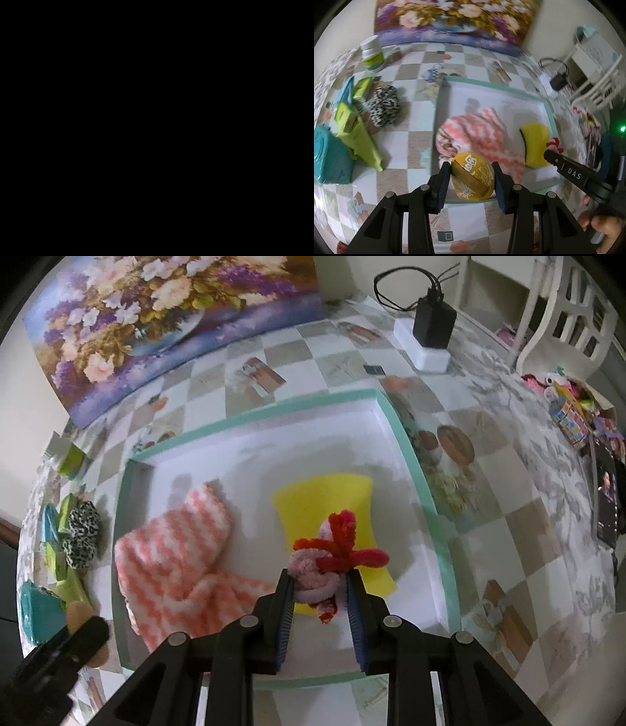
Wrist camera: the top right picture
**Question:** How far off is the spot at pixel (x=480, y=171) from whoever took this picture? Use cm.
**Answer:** approximately 9.7 cm

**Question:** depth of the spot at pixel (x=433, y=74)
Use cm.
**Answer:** approximately 26.0 cm

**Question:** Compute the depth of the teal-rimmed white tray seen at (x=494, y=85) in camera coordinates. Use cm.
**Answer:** approximately 25.5 cm

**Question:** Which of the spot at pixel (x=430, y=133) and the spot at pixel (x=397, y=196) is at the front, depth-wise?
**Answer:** the spot at pixel (x=397, y=196)

